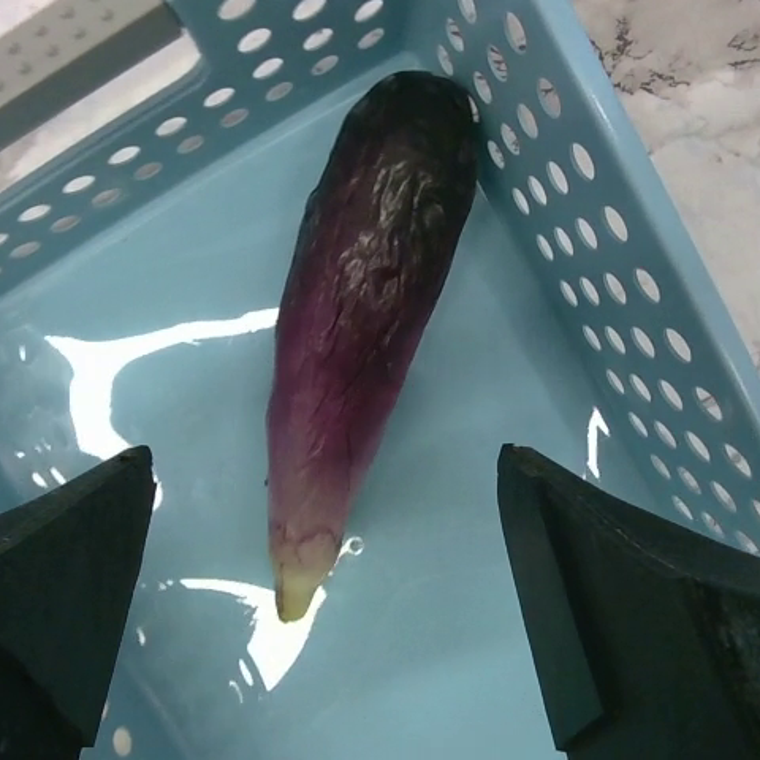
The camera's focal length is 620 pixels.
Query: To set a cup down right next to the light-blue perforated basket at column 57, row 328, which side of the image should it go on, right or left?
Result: Left
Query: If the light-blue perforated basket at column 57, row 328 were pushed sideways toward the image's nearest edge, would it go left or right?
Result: Left
